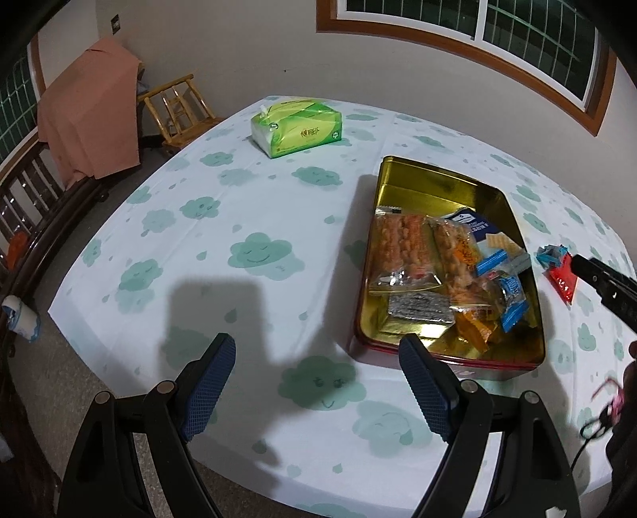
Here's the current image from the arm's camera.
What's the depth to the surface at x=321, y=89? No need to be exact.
Looks like 103 centimetres.

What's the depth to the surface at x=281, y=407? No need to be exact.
Looks like 17 centimetres.

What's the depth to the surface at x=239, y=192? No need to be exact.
Looks like 31 centimetres.

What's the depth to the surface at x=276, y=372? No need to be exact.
Looks like 18 centimetres.

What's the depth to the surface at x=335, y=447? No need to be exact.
Looks like 15 centimetres.

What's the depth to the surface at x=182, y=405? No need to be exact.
Looks like 6 centimetres.

